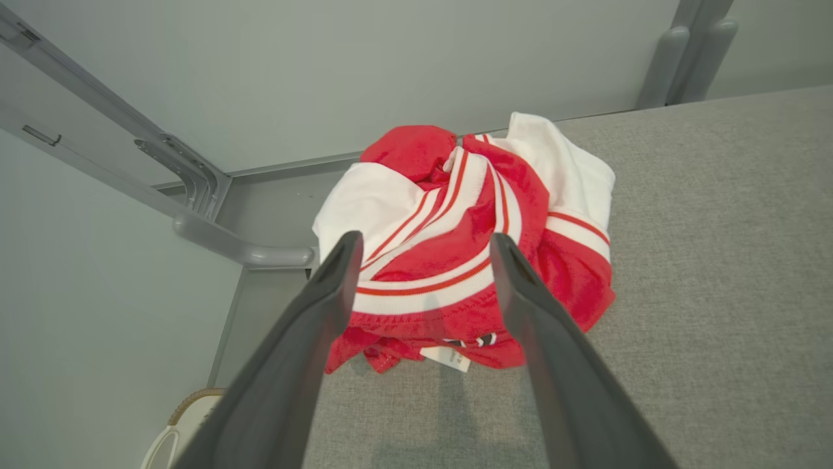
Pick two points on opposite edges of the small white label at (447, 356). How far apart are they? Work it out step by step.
Actual size: about 2.9 cm
Edges: (424, 347), (470, 365)
Apparent size = sqrt((470 - 424)^2 + (365 - 347)^2) = 49 px
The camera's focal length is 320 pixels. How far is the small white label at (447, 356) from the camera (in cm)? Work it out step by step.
Depth = focal length * actual size / apparent size = 320 * 2.9 / 49 = 18.9 cm
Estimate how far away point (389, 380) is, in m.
0.204
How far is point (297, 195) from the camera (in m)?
0.790
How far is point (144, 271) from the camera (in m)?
0.473
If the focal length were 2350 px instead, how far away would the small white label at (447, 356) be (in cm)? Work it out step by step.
Depth = focal length * actual size / apparent size = 2350 * 2.9 / 49 = 139.1 cm
